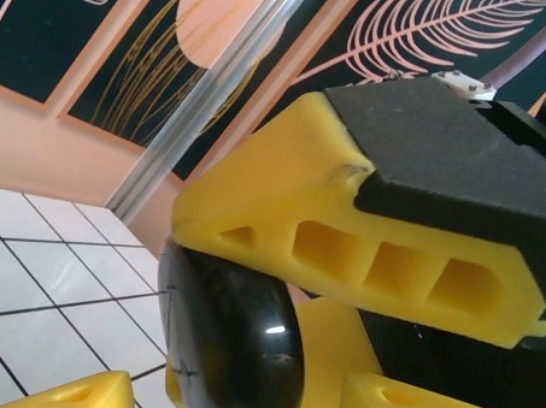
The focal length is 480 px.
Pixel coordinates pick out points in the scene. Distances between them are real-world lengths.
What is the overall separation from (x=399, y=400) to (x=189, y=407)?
42 mm

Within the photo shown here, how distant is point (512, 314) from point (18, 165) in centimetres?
64.7

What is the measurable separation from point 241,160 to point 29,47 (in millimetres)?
520

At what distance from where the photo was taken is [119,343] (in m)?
0.469

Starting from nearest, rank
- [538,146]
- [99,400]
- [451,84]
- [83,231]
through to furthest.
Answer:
[99,400]
[538,146]
[451,84]
[83,231]

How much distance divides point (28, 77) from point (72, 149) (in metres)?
0.154

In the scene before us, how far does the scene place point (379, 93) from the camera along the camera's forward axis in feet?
0.328

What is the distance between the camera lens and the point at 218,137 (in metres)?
0.828

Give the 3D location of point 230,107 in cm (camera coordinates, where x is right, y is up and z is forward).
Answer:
(-7.4, 16.6, 82.8)

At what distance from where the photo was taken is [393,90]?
102mm

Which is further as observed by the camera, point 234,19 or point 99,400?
point 234,19

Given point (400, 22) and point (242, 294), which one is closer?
point (242, 294)

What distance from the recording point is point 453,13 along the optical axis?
745 millimetres

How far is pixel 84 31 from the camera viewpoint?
1.824 ft

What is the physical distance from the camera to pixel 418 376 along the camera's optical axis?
133 millimetres

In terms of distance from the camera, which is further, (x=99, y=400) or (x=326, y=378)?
(x=326, y=378)

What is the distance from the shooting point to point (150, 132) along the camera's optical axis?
2.607 feet

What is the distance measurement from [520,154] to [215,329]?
5.9 cm

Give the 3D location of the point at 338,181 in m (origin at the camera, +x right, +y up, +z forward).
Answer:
(0.010, 0.003, 0.074)

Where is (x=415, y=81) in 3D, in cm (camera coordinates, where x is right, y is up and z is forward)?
(3.1, 2.7, 10.8)

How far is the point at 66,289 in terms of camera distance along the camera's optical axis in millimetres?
481

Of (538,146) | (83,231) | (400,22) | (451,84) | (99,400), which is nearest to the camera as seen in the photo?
(99,400)
